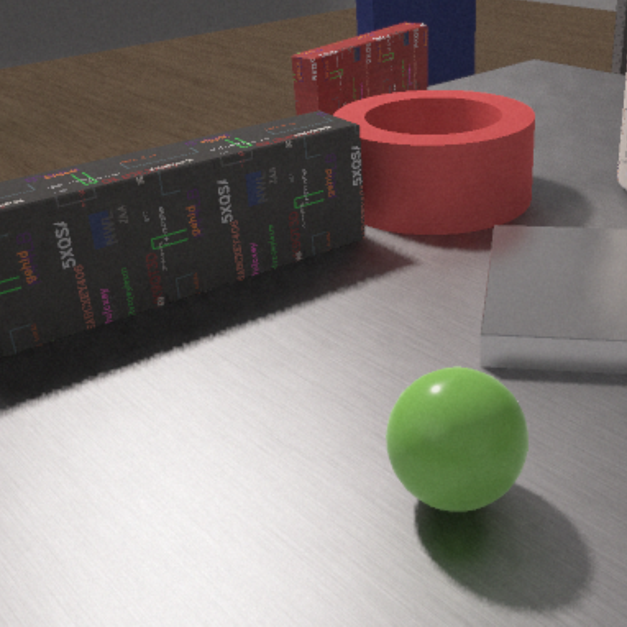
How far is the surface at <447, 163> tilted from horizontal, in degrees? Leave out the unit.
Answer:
90
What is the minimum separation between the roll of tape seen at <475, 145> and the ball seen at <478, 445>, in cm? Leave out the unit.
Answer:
18.7
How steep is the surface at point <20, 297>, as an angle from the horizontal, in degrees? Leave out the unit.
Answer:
90
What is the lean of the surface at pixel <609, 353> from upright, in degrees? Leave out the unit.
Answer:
0
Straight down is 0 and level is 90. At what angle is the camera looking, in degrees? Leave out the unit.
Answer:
62
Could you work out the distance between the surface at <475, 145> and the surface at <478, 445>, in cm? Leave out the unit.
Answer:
23.0
